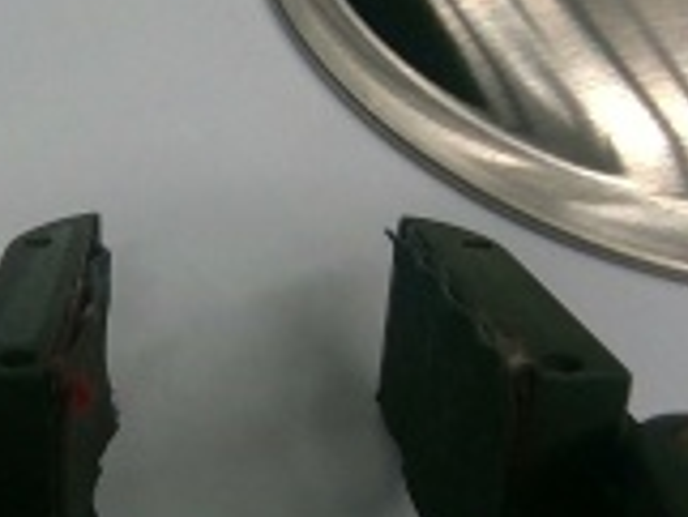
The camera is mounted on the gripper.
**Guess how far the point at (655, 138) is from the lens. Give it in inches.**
5.4 inches.

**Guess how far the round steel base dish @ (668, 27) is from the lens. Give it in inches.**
5.8 inches.

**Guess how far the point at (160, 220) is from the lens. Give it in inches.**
4.9 inches.

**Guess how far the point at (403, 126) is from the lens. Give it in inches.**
5.3 inches.

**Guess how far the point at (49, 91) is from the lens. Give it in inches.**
5.2 inches.

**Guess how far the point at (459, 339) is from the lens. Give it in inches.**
3.1 inches.

